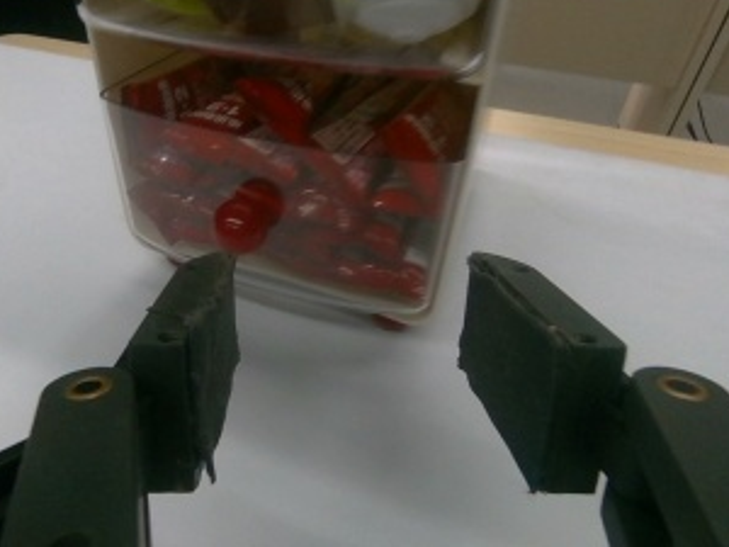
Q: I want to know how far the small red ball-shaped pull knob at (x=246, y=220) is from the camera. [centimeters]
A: About 15.9 cm.
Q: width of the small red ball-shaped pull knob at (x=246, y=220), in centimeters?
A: About 1.6 cm.
